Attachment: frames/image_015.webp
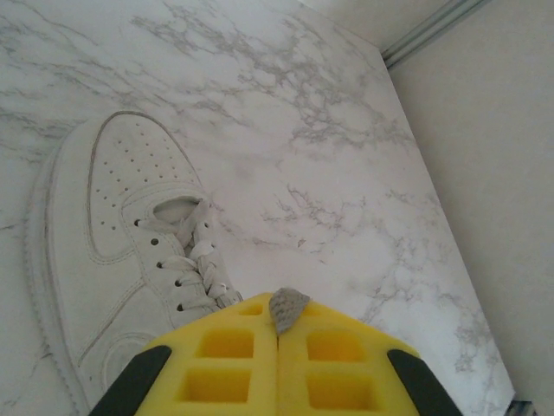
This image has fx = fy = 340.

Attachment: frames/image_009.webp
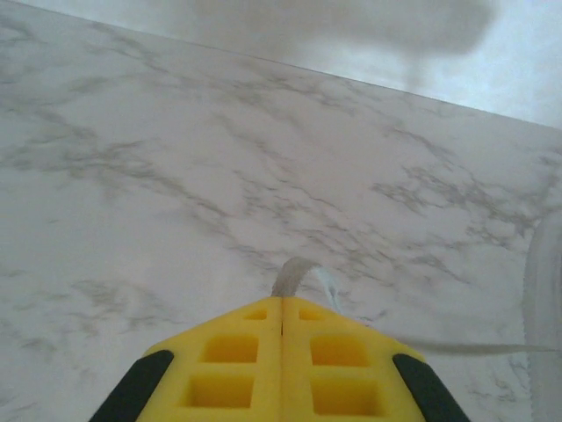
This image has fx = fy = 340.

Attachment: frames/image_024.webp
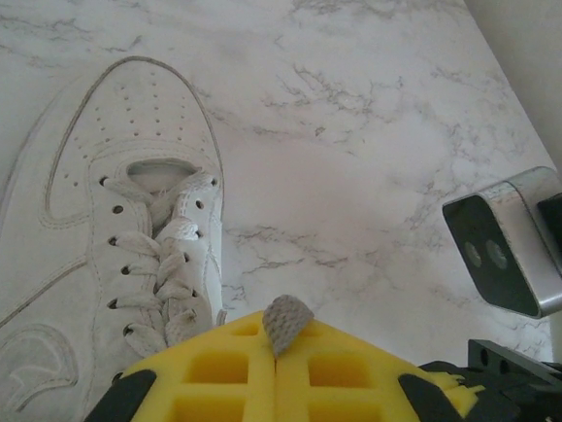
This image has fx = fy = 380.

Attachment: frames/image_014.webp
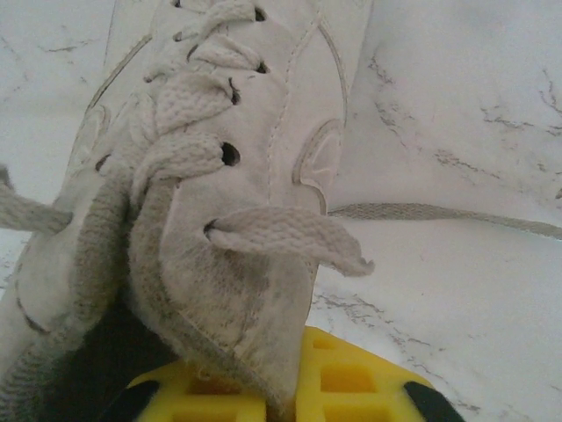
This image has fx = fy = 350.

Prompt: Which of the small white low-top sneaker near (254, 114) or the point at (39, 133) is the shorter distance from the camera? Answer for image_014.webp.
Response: The small white low-top sneaker near (254, 114).

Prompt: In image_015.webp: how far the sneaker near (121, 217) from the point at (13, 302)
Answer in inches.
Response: 3.0 inches.

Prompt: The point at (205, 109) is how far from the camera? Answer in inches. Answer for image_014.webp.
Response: 2.6 inches.

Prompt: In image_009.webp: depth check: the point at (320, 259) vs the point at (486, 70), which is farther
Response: The point at (486, 70).

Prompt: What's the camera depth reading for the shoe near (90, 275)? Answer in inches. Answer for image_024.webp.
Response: 5.0 inches.

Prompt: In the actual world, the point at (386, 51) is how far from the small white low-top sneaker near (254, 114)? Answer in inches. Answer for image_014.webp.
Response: 4.5 inches.

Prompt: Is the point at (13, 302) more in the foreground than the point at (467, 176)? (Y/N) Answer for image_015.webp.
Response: Y.

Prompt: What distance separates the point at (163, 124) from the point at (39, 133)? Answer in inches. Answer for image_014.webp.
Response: 5.2 inches.

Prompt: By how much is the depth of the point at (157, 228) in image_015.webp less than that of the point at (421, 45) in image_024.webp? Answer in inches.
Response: 11.2 inches.

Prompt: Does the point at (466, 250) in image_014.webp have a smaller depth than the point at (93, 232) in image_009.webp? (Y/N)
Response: Y.

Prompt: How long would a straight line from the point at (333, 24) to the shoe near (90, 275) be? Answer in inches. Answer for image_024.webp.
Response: 13.6 inches.

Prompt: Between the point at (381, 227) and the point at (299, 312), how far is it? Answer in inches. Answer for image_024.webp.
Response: 9.6 inches.

